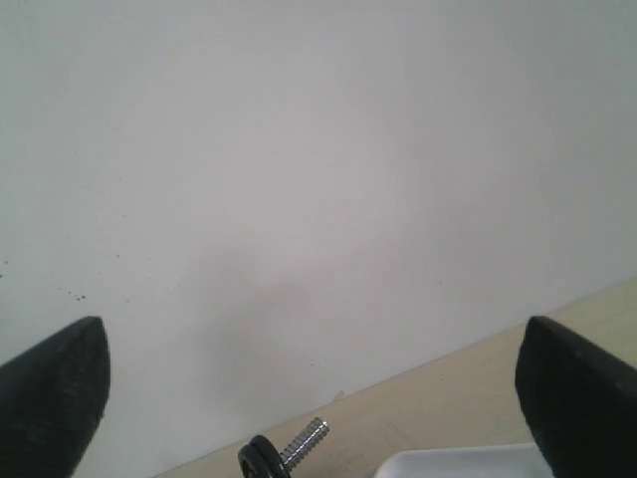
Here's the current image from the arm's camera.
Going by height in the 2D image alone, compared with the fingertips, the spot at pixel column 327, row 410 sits lower.
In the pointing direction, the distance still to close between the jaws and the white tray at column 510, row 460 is 256 mm.
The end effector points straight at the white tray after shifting 187 mm right and 308 mm down.
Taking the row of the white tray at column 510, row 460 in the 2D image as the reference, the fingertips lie above it.
